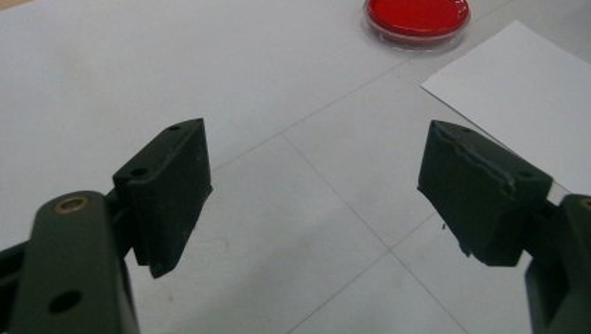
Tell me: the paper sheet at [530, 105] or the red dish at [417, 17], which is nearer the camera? the paper sheet
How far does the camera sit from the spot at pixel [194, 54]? about 23.7 cm
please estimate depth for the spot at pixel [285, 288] about 13.6 cm
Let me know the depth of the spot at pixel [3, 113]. about 20.9 cm
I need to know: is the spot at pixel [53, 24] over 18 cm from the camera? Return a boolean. true
